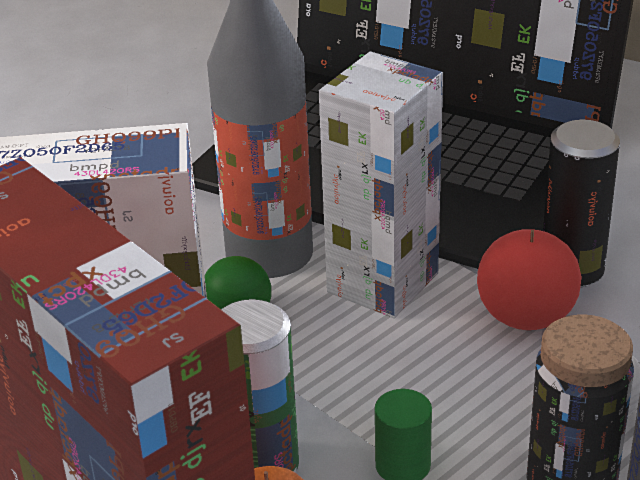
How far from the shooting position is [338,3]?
51.57 inches

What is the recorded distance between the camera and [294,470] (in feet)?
2.963

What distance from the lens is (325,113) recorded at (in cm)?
97.0

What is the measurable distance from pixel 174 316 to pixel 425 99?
1.332ft

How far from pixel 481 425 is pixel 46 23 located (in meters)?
0.800

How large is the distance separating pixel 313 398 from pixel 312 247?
18.2 cm

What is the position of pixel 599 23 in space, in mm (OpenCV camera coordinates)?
(256, -198, 1188)

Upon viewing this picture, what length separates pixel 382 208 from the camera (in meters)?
0.987

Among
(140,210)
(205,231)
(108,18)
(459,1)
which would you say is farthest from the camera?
(108,18)

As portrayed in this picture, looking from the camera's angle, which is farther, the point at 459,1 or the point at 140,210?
the point at 459,1

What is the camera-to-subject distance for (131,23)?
1488 millimetres

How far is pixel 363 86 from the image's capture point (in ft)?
3.159

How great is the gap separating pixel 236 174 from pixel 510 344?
25.5 cm

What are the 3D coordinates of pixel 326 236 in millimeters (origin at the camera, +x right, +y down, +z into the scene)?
(5, -3, 1040)

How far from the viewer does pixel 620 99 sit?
1.312m

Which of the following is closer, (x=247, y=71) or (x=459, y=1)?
(x=247, y=71)

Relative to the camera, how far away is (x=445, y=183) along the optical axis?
3.868 feet
